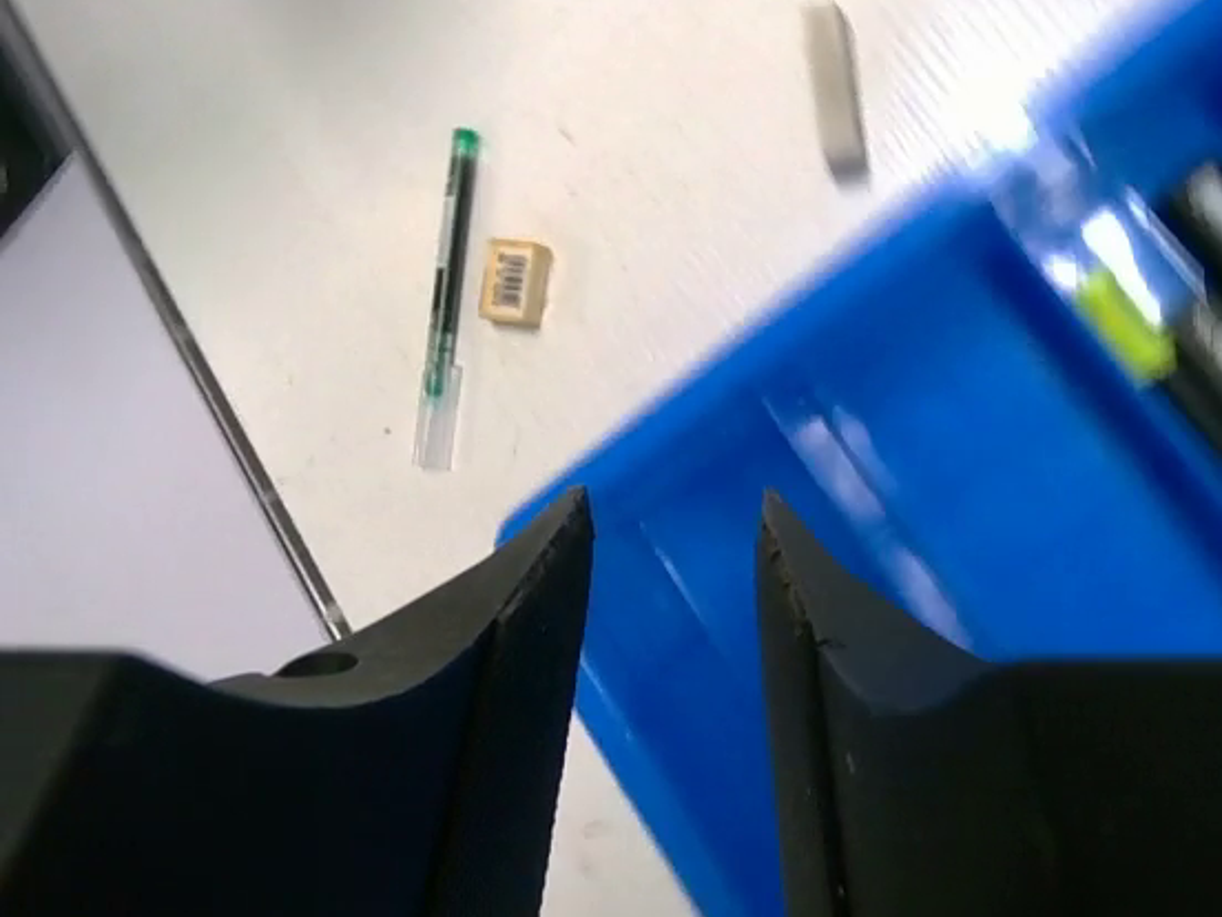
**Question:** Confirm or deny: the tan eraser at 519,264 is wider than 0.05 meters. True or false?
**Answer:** False.

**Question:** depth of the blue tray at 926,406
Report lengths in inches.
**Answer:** ~11.5 inches.

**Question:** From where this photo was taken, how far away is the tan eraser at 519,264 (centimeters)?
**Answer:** ~34.0 centimeters.

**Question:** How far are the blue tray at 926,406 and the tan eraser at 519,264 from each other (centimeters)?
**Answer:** ~16.5 centimeters.

